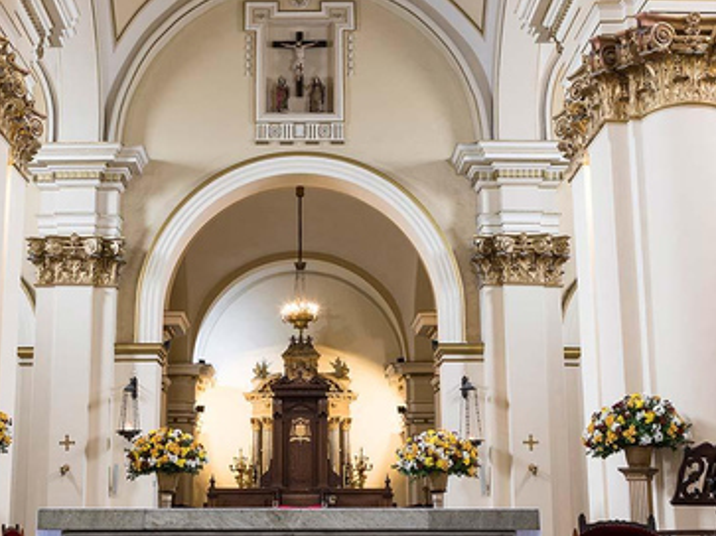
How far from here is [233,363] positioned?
2663 cm

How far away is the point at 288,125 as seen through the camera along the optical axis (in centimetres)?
1721

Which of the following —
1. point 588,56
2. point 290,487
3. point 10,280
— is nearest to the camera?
point 588,56

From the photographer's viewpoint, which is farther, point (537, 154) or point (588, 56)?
point (537, 154)

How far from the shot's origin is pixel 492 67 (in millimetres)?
17002

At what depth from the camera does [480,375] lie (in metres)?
16.6

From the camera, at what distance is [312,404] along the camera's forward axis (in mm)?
23965

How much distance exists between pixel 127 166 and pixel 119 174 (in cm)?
18

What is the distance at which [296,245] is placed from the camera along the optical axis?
26.1m

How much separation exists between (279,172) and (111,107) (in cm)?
265

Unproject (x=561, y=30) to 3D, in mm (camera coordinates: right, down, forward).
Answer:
(1972, -2314, 11289)

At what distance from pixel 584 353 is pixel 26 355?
9.91 m

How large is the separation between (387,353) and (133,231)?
1105 cm

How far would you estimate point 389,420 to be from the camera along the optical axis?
26.2 metres

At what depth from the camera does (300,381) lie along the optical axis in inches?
936

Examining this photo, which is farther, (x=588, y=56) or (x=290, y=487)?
(x=290, y=487)

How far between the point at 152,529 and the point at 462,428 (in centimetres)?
991

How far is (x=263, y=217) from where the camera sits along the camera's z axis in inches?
953

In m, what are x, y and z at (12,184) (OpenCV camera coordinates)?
(-3.57, -0.87, 11.54)

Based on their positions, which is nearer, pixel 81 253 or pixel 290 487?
pixel 81 253

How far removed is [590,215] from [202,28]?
897 cm

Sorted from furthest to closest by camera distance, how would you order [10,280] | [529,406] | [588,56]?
[529,406] > [10,280] > [588,56]

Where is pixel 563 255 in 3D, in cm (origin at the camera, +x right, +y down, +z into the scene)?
(290, -17, 1630)
